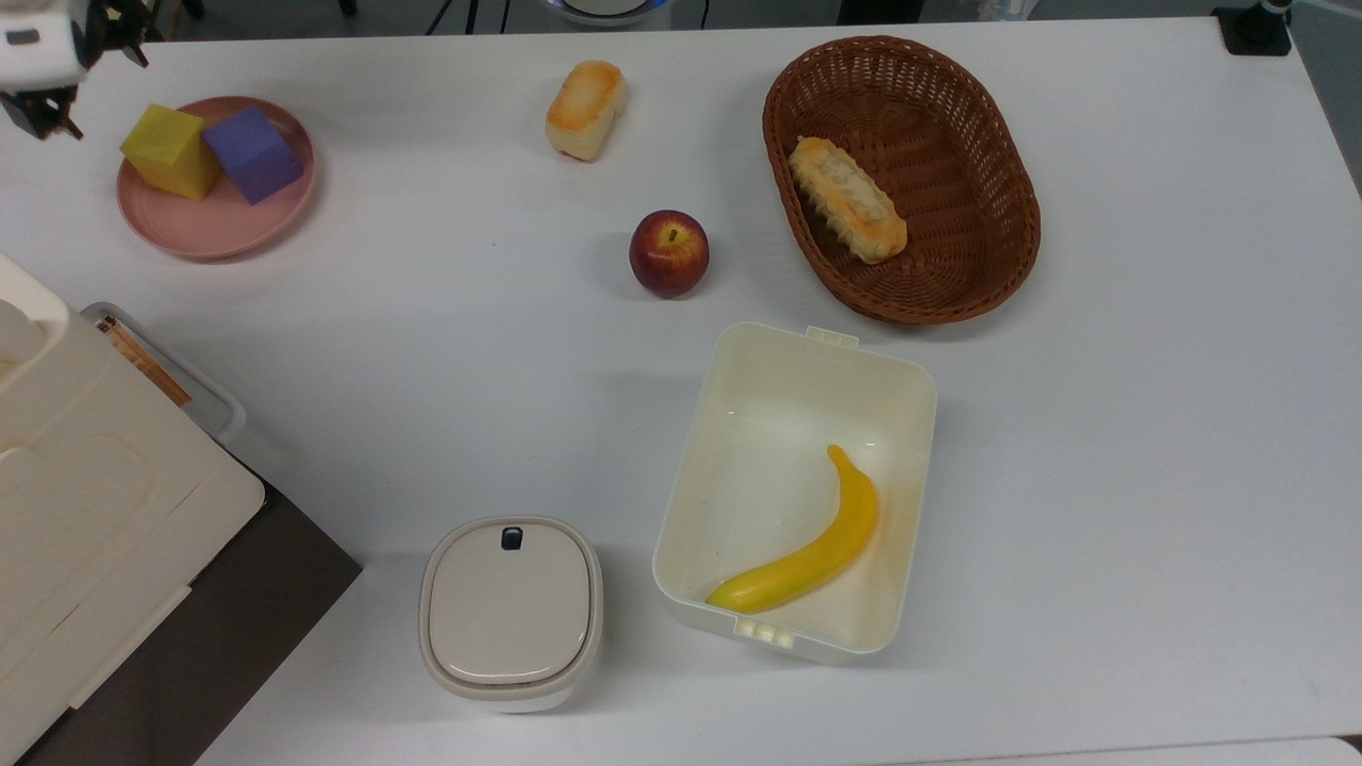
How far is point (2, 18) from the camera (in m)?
0.69
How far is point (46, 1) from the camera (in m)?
0.70
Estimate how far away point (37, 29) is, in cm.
70.1
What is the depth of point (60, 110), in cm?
83.4
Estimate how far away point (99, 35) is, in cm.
78.5
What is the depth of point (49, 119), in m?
0.84
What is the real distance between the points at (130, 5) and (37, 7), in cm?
15.1
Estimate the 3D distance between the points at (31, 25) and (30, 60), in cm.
2.5
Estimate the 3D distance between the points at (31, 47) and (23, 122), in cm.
15.9
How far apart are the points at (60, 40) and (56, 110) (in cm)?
15.4
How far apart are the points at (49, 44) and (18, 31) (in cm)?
3.3
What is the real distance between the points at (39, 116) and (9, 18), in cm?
13.8
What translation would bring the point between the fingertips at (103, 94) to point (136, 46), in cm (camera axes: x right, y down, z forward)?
4.1, -3.9, -1.7
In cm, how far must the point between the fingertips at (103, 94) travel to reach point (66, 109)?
6.6
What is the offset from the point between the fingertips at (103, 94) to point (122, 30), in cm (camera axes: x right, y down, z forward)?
3.7, -4.8, -3.3
